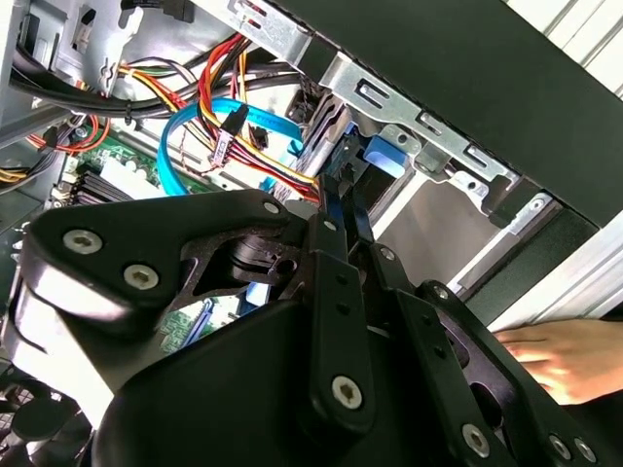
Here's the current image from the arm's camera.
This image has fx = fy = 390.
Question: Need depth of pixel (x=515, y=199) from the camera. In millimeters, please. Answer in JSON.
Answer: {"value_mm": 148}

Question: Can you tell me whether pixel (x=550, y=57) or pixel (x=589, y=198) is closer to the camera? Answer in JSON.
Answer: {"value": "pixel (x=550, y=57)"}

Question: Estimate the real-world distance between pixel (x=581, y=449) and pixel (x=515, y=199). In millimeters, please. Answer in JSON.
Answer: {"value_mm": 91}

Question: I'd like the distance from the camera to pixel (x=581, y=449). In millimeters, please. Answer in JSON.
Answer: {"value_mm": 82}

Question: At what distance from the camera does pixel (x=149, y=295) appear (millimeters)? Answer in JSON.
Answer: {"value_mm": 67}

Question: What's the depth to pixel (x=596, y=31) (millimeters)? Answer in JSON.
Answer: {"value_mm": 271}

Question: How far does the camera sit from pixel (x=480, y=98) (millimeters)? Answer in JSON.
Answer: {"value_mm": 125}

